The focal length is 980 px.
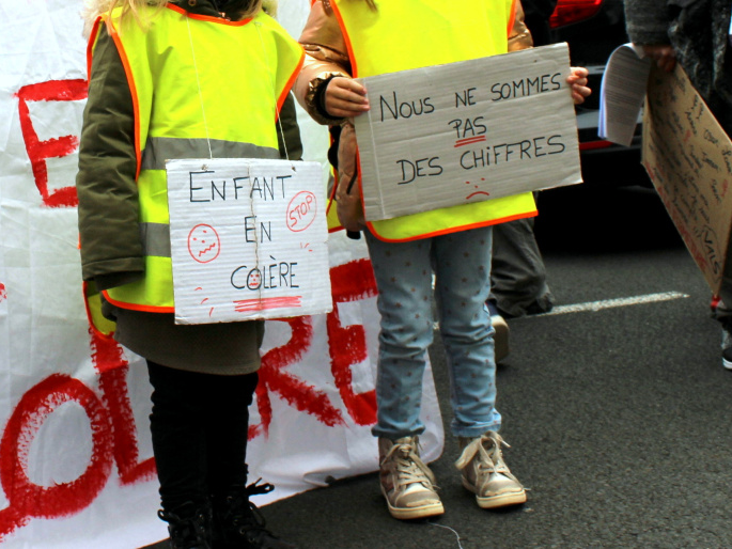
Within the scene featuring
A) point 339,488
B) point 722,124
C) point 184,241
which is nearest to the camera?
point 184,241

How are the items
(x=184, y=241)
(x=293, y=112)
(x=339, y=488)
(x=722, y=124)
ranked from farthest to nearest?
(x=722, y=124) > (x=339, y=488) > (x=293, y=112) > (x=184, y=241)

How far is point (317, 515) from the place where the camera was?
2.43 meters

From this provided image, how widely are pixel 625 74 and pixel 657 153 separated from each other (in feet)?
0.99

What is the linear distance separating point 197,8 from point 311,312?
653 mm

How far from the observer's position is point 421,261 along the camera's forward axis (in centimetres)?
236

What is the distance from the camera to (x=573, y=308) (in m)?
4.27

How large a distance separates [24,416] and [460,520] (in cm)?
103

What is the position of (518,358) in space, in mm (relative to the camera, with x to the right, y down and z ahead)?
(560, 308, 3603)

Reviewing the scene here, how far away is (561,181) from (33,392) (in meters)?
1.30

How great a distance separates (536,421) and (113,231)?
1584mm

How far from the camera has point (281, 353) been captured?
2.58 meters

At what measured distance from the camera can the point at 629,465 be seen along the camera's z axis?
259 cm

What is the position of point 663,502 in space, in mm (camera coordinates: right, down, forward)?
(711, 546, 2352)

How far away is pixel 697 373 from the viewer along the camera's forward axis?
330cm

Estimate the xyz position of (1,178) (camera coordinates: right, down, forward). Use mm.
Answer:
(-800, -210, 2150)

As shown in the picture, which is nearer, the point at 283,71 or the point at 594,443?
the point at 283,71

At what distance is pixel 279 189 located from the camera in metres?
1.92

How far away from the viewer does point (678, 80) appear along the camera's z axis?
10.3 ft

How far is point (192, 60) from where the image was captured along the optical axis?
1942mm

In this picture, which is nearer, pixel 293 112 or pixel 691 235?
pixel 293 112

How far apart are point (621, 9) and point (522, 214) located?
9.92 feet

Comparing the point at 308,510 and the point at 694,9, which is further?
the point at 694,9
